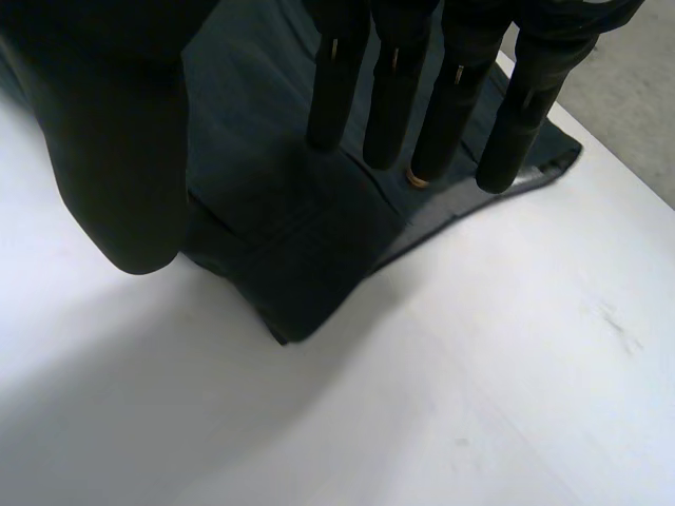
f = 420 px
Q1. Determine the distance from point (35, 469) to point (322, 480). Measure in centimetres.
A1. It comes to 9.2 centimetres.

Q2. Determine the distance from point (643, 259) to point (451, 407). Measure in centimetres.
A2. It comes to 33.6 centimetres.

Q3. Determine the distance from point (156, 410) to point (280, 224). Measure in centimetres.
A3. It comes to 10.1 centimetres.

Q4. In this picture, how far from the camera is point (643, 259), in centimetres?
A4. About 41.1 centimetres.

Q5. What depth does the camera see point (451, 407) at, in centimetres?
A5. 19.9 centimetres or so.

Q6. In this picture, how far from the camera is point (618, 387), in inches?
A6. That's 10.6 inches.

